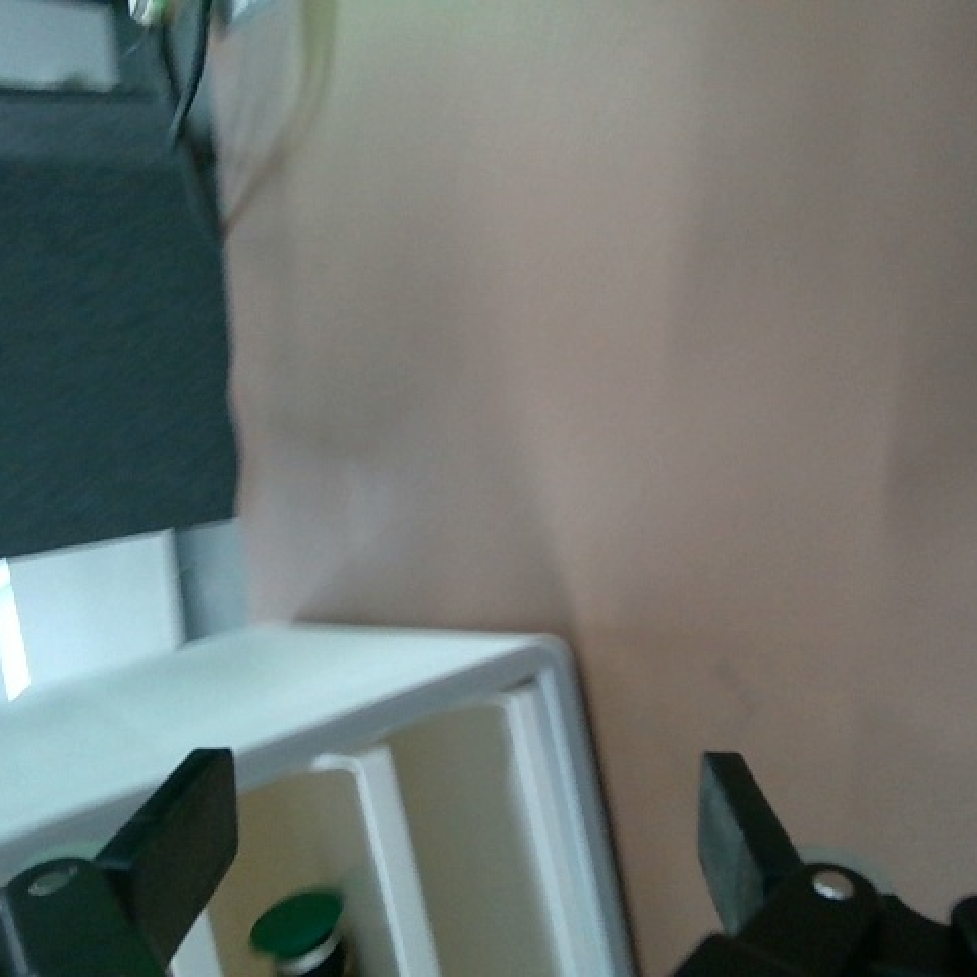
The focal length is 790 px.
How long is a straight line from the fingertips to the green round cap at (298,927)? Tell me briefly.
21.1 cm in a straight line.
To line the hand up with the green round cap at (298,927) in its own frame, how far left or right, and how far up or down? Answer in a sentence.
Move the gripper 8.0 cm to the left and 12.8 cm down.
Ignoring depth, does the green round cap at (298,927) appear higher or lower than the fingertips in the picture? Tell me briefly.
The green round cap at (298,927) is lower in the picture.
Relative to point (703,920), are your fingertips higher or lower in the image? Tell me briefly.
The fingertips are higher in the image.
